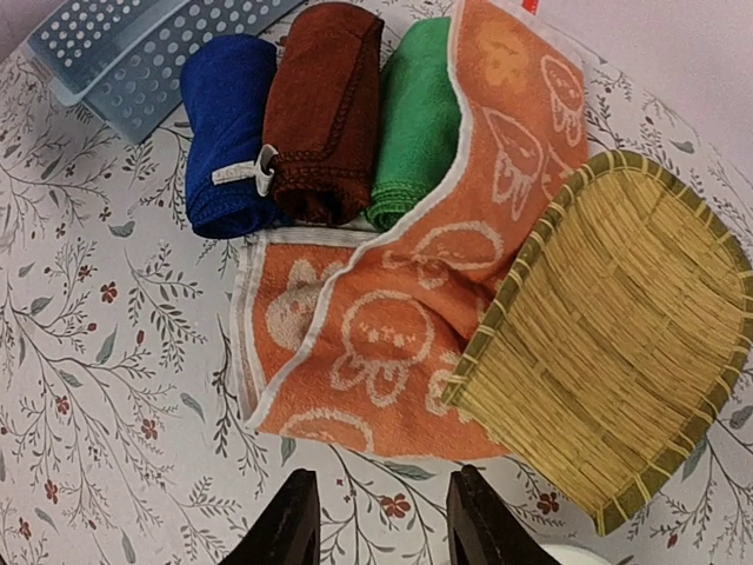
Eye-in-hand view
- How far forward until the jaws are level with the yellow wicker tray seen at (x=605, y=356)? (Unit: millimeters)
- ~106 mm
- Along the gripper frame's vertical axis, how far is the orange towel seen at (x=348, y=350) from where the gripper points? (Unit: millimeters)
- down by 34 mm
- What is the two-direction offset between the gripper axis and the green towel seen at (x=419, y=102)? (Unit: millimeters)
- right by 22 mm, up by 88 mm
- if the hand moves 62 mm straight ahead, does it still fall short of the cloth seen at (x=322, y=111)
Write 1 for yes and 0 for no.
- 1
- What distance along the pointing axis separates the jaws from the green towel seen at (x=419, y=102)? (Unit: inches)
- ~6.4 in
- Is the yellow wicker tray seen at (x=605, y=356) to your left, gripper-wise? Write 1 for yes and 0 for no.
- 0
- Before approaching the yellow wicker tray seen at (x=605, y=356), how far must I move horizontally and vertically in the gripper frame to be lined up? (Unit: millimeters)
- right by 132 mm, down by 41 mm
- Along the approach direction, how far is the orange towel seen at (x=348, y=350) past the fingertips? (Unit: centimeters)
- ~11.0 cm
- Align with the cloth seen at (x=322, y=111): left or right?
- left
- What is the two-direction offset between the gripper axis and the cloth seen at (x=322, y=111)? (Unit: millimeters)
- left by 29 mm, up by 84 mm
